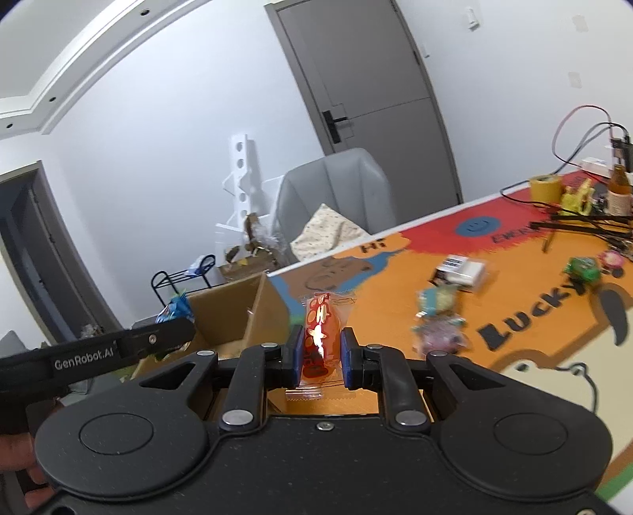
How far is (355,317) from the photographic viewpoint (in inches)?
16.62

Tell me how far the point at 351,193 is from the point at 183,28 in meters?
1.899

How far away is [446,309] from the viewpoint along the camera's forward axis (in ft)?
1.087

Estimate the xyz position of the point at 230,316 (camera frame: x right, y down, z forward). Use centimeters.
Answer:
(-14.7, 8.6, 44.1)

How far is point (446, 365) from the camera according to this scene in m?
0.083

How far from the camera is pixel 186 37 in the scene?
1536 millimetres

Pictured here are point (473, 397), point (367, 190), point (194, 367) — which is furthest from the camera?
point (367, 190)

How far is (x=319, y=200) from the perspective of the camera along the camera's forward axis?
120.9 cm

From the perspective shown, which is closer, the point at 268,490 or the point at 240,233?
the point at 268,490

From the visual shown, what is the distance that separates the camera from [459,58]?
3.815 feet

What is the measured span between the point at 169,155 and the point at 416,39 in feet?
6.433

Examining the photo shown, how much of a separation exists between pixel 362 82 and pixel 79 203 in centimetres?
266.3

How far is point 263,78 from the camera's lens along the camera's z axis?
171.4 centimetres

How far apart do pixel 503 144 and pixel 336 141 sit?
1.105 meters

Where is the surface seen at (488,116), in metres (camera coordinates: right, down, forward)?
(0.817, -0.723, 1.189)

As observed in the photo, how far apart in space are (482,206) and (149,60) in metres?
2.439

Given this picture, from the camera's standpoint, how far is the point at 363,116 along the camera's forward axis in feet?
5.987

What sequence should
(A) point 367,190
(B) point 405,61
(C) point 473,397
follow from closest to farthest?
(C) point 473,397 → (A) point 367,190 → (B) point 405,61

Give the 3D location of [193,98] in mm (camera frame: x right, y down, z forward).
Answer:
(-951, -1173, 1749)

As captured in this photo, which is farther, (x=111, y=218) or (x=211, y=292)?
(x=111, y=218)

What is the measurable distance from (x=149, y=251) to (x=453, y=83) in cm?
259.4

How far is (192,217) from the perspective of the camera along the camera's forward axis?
2.112m
